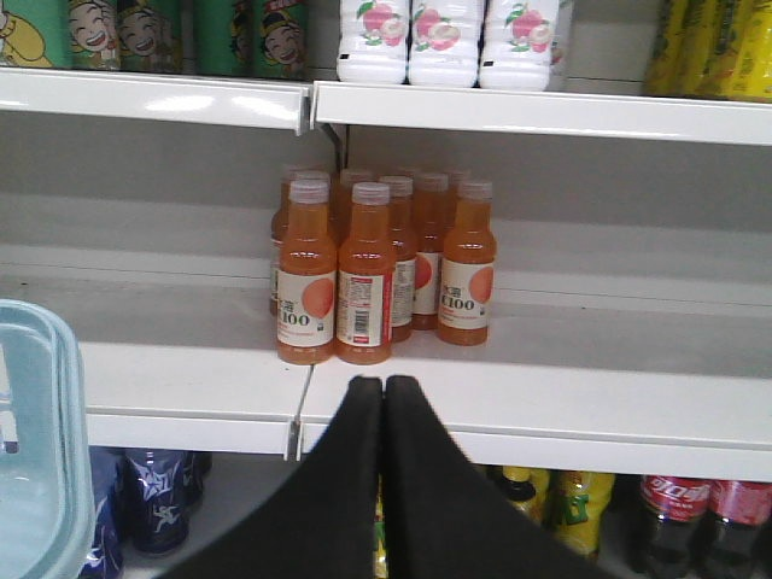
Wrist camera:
Does the light blue basket lie closer than 48cm to the tips of the claw? Reply YES or NO.
YES
